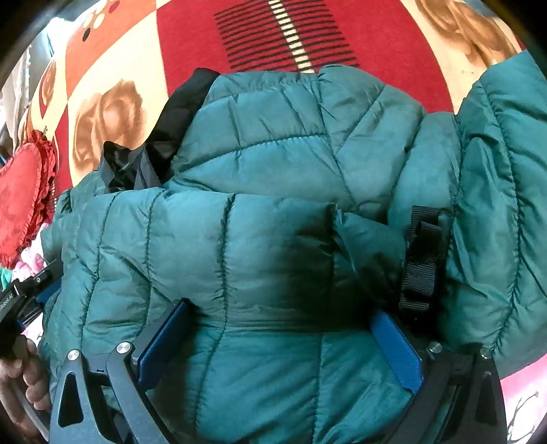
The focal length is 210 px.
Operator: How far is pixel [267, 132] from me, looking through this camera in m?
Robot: approximately 0.118 m
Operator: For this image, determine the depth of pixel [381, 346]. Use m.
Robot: approximately 0.087 m
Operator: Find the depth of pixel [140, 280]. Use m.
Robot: approximately 0.103 m
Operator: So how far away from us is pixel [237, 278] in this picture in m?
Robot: approximately 0.093 m
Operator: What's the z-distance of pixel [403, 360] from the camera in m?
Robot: approximately 0.065 m
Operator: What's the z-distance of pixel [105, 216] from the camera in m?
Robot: approximately 0.108 m
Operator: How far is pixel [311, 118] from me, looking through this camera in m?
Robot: approximately 0.115 m
